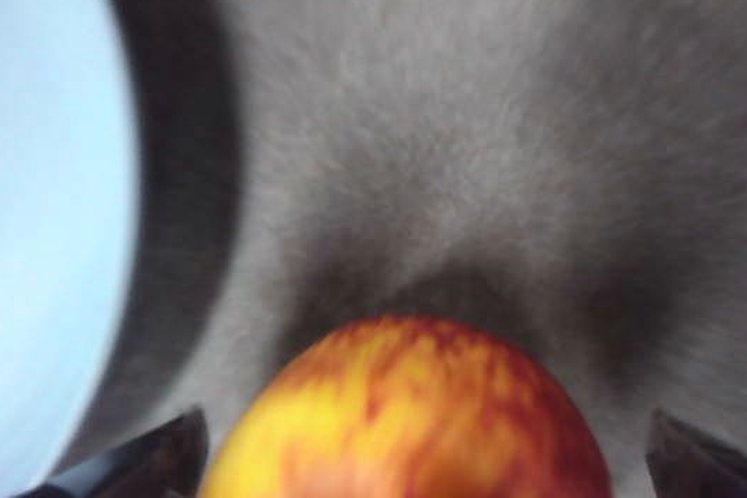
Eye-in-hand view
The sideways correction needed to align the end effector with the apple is two millimetres to the left.
